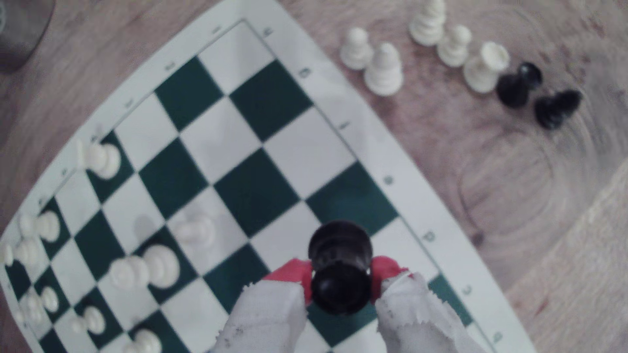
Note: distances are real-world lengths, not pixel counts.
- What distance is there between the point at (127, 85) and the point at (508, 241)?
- Straight line: 26.1 cm.
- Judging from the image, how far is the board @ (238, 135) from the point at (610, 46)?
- Roughly 28.3 cm.
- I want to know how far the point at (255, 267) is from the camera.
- The depth is 21.8 cm.
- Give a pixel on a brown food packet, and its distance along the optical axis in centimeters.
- I can't see the brown food packet here.
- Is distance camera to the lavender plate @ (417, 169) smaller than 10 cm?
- There isn't a lavender plate in this view.
